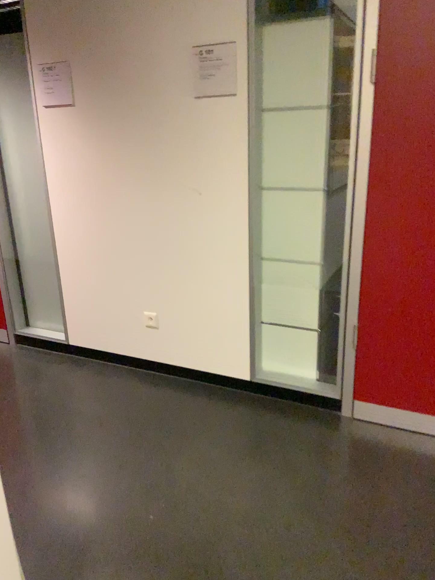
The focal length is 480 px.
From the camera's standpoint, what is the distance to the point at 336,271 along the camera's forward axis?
232 cm

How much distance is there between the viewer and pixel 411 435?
2222mm

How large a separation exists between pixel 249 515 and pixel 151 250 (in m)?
1.39

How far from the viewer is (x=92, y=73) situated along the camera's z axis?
2.42m

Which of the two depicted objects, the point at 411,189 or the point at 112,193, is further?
the point at 112,193

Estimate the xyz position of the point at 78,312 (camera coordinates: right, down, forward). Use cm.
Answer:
(-85, 14, 297)

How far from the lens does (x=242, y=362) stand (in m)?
2.55

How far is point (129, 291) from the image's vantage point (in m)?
2.74

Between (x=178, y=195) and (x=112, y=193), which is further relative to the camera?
(x=112, y=193)

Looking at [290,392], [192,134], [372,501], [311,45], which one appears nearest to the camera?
[372,501]

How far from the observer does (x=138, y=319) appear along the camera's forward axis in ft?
9.11

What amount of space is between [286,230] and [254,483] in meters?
1.15

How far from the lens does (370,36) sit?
1.83 meters

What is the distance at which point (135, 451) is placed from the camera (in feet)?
7.09

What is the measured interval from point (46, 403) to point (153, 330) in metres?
0.68

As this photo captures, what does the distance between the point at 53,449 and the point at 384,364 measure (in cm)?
155

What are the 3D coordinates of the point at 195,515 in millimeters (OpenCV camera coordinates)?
(-83, 830, 1797)

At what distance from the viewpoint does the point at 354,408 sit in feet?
7.66

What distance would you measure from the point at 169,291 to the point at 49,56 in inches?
54.1

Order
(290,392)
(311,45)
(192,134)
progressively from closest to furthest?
(311,45) → (192,134) → (290,392)

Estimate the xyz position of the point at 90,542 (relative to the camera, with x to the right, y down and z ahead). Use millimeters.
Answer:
(-441, 875, 1691)

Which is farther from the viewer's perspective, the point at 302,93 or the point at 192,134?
the point at 192,134

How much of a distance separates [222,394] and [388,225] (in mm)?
1214
